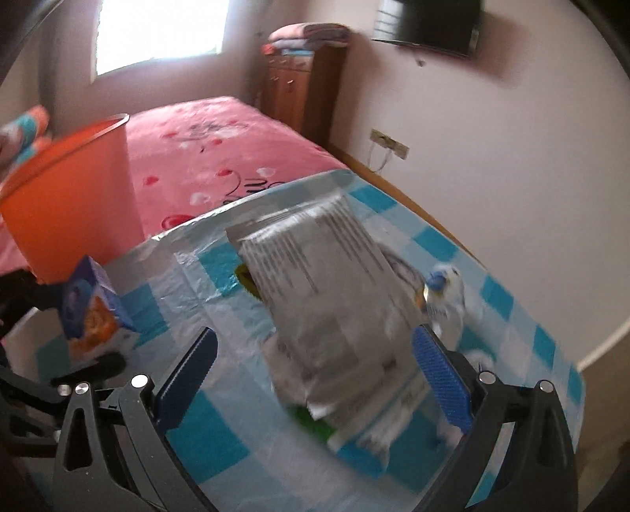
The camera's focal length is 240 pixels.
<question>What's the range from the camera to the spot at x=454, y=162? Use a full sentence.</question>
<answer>The camera is separated from the spot at x=454, y=162 by 43.9 inches.</answer>
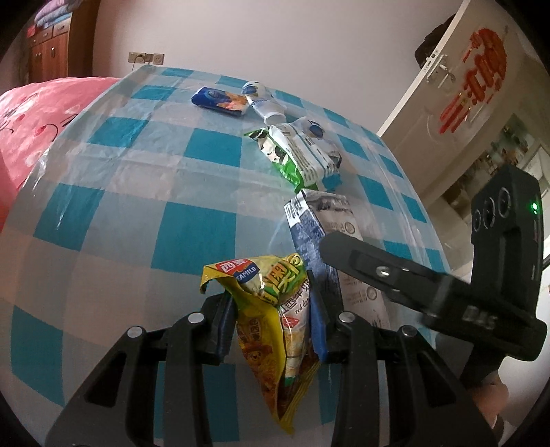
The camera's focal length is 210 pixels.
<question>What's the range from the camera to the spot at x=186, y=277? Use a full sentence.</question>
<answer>The camera is separated from the spot at x=186, y=277 by 4.8 inches.</answer>
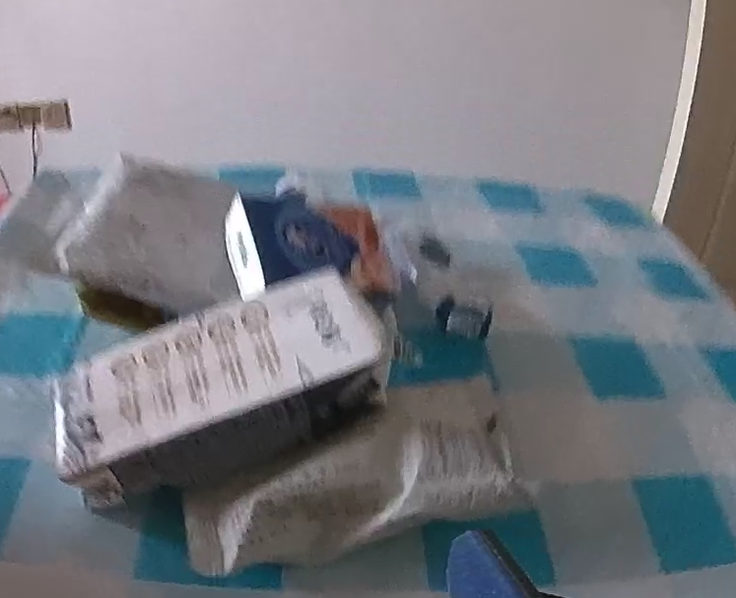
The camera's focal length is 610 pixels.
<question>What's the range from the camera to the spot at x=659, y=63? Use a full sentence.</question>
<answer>The camera is separated from the spot at x=659, y=63 by 53.2 inches.</answer>
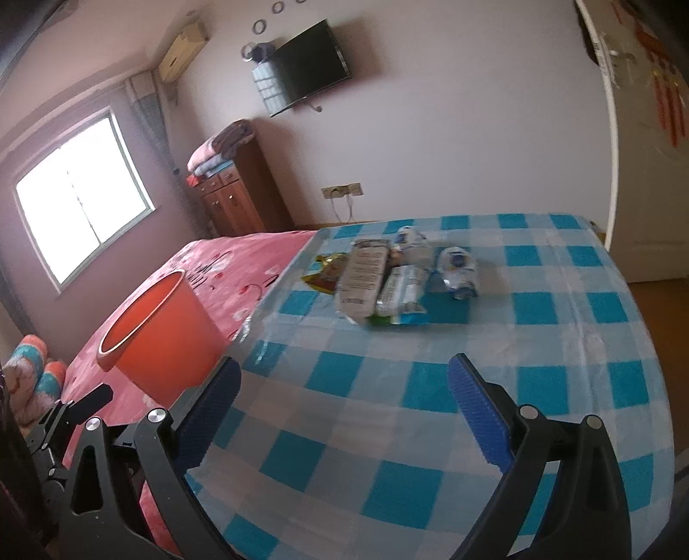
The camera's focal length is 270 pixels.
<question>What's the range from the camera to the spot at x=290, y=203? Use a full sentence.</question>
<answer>The camera is separated from the spot at x=290, y=203 by 85.5 inches.</answer>
